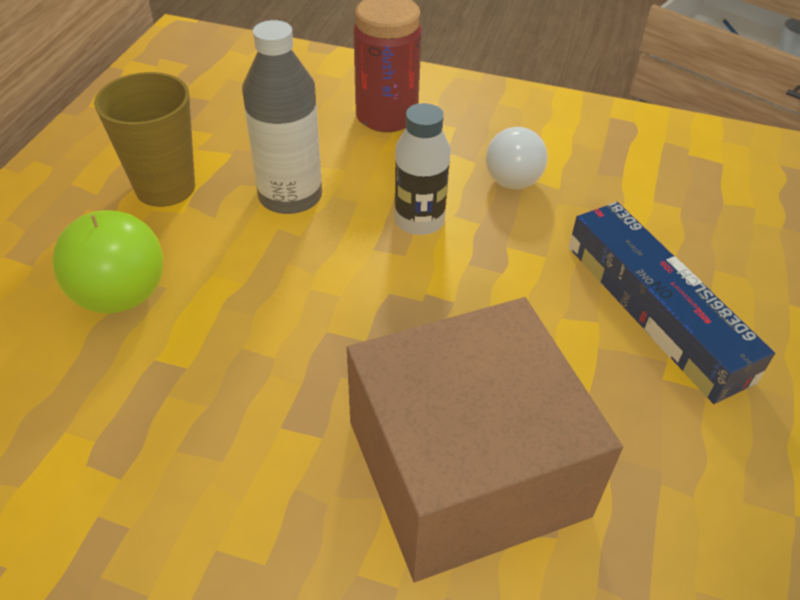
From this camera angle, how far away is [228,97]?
0.831 metres

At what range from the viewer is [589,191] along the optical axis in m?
0.738

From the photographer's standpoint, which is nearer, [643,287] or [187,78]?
[643,287]

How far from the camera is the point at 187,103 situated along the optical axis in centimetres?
65.7

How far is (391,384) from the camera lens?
474mm

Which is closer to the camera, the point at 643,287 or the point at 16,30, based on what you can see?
the point at 643,287

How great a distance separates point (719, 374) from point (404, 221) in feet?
0.939

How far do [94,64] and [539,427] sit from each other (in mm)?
693

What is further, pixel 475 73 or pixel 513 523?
pixel 475 73

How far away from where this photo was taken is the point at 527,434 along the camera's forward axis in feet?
1.484

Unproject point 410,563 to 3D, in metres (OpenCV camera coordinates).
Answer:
(0.006, 0.160, 0.475)

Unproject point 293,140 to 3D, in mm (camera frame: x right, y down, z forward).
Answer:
(-89, -133, 651)

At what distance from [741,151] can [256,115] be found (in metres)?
0.483

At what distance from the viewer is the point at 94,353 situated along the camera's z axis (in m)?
0.597

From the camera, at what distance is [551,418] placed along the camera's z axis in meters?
0.460

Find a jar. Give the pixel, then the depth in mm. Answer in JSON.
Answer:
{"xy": [386, 62], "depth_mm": 729}

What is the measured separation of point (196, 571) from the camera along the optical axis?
0.484 meters

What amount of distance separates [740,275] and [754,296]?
2.5 centimetres
